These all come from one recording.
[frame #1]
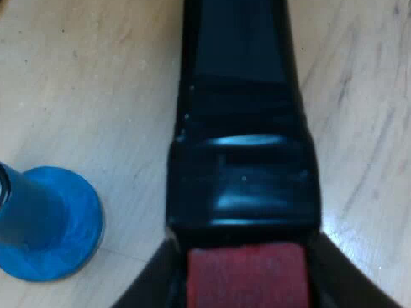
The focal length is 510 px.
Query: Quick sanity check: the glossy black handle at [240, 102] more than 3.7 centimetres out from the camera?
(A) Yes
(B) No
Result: (A) Yes
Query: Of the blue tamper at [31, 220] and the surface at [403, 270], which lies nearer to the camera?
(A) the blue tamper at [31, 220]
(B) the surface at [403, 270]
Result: (A) the blue tamper at [31, 220]
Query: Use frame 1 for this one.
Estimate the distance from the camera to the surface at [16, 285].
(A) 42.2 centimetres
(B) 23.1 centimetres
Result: (B) 23.1 centimetres
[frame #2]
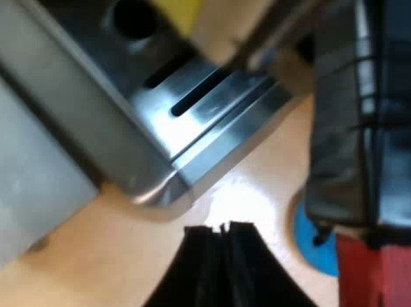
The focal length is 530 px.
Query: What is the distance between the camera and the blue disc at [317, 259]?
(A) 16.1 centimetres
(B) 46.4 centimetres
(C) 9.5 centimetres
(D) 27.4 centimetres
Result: (D) 27.4 centimetres
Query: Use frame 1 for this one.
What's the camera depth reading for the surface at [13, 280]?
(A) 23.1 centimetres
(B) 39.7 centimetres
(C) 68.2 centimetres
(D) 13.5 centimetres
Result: (A) 23.1 centimetres
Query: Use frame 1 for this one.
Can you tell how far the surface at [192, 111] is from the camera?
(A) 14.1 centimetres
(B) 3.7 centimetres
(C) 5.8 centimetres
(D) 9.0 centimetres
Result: (D) 9.0 centimetres
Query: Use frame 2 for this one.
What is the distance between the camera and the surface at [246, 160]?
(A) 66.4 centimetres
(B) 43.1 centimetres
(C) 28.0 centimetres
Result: (C) 28.0 centimetres
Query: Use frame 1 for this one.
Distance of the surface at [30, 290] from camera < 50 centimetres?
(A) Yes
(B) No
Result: (A) Yes
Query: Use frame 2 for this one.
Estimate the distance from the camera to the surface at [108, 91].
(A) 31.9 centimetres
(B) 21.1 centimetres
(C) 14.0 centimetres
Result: (B) 21.1 centimetres
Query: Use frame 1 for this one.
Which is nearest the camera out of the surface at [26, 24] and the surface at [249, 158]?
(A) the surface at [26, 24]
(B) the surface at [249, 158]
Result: (B) the surface at [249, 158]
